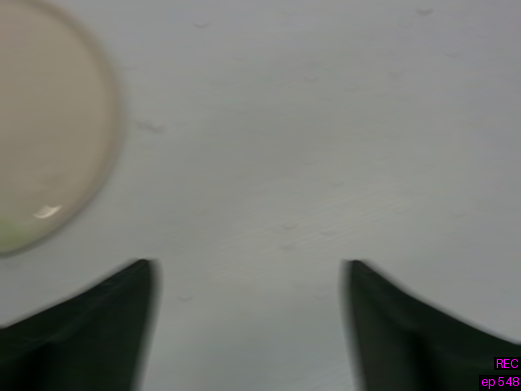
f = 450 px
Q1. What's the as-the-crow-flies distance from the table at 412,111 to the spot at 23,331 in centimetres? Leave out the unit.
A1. 36

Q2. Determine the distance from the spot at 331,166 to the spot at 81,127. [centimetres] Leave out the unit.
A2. 19

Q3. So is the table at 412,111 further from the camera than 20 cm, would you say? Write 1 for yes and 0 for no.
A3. 1

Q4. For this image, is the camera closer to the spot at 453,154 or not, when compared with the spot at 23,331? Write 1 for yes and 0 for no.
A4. 0

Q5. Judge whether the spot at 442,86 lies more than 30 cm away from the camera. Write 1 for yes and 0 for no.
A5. 1

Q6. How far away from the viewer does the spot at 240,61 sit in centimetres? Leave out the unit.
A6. 37

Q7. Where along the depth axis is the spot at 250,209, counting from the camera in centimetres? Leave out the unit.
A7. 34

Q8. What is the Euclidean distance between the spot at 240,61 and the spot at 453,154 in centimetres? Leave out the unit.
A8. 19

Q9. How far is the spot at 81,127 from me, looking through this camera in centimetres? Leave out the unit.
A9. 34

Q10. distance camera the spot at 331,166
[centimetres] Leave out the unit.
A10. 36

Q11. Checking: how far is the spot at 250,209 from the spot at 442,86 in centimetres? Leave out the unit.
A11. 20

